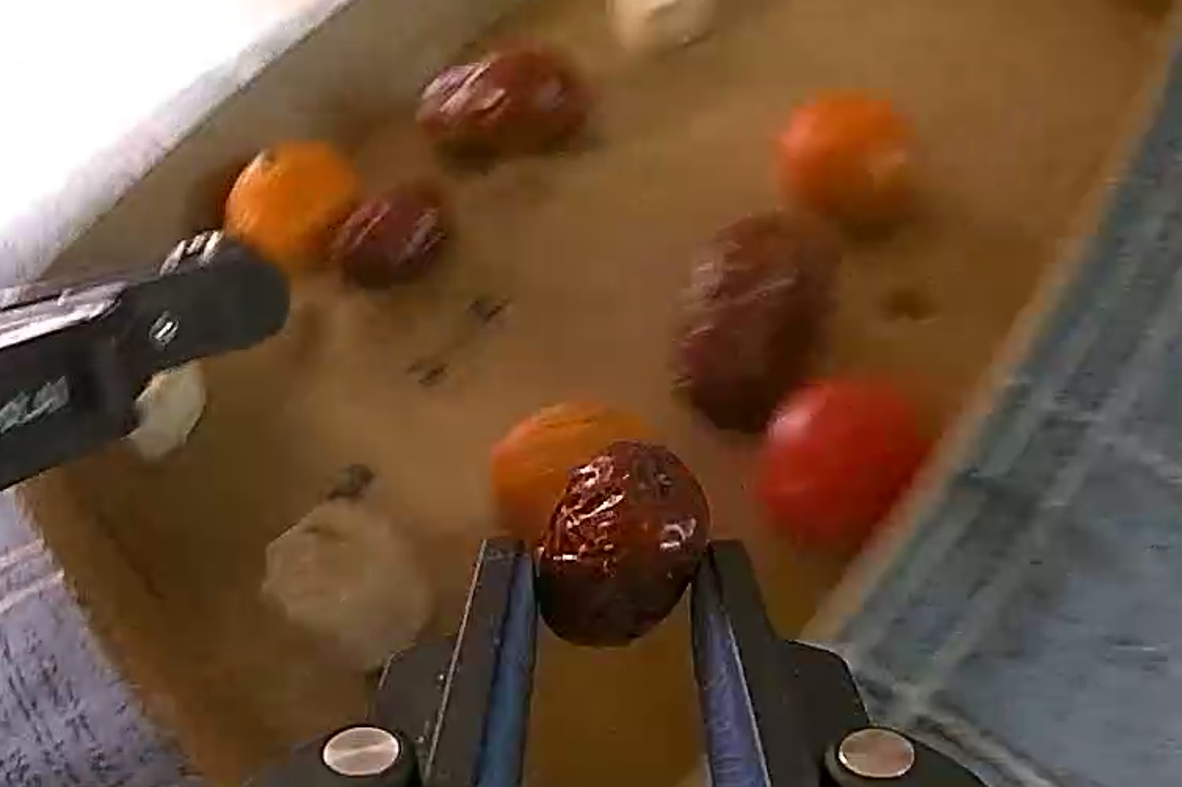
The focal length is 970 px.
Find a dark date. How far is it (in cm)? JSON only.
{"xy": [629, 533], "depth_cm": 11.8}
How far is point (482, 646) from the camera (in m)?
0.090
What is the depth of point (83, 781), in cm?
15.2
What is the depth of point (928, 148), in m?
0.225
